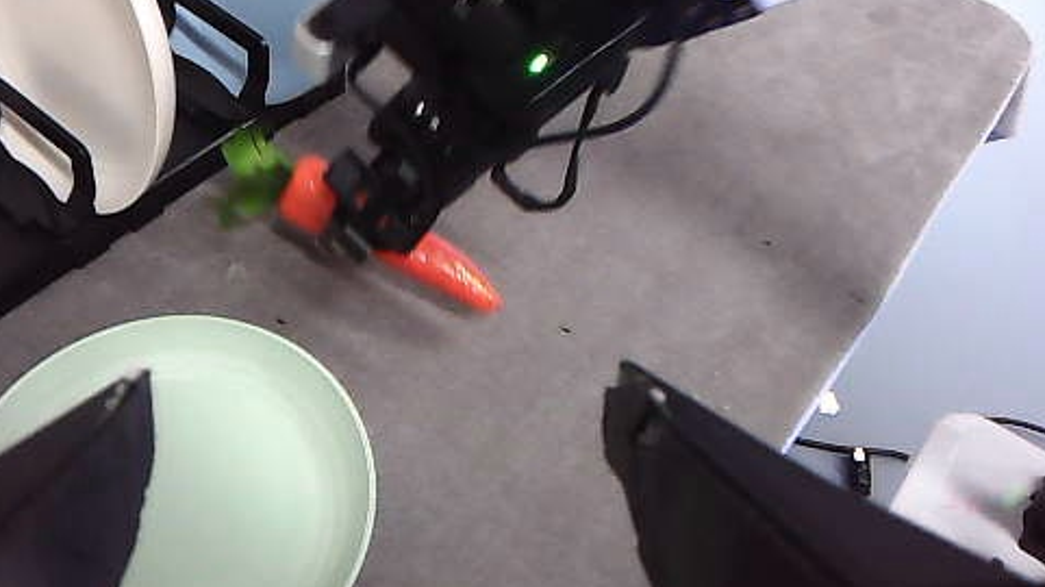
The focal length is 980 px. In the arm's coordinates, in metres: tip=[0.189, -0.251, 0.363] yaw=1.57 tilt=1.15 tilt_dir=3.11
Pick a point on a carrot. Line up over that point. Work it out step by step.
Carrot: at (446, 270)
Where the gripper would land: below the picture
Gap right in the picture ≈ 0.052 m
Gap up in the picture ≈ 0.296 m
Picture right, in the arm's axes = (cos(yaw), sin(yaw)) = (cos(1.57), sin(1.57)) = (0.001, 1.000)
Picture up, in the arm's axes = (-sin(yaw), cos(yaw)) = (-1.000, 0.001)
Move = gap right * picture right + gap up * picture up = 0.052 * (0.001, 1.000) + 0.296 * (-1.000, 0.001) = (-0.296, 0.052) m
Goal = tip + move = (0.189, -0.251) + (-0.296, 0.052) = (-0.107, -0.199) m
Length of the move = sqrt((-0.296)^2 + 0.052^2) = 0.301 m
Lined up to begin with (within 0.02 m)? 0.301 >= 0.02, so no
